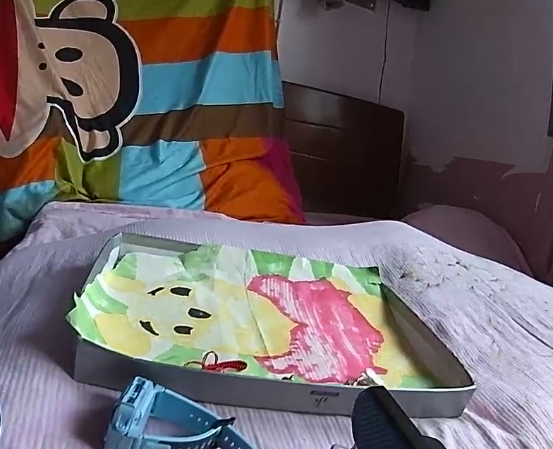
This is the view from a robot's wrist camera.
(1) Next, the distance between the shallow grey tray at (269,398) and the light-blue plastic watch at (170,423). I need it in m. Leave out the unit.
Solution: 0.074
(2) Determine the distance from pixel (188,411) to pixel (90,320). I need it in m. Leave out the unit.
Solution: 0.117
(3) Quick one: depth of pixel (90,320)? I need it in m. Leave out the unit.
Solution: 0.314
